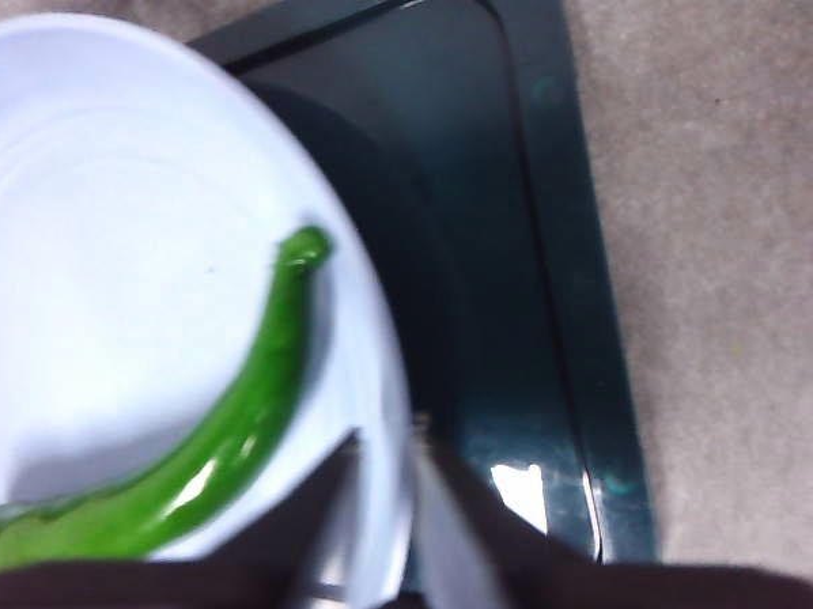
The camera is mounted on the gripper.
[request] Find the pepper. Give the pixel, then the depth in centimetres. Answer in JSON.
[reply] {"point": [237, 428], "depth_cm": 14.2}
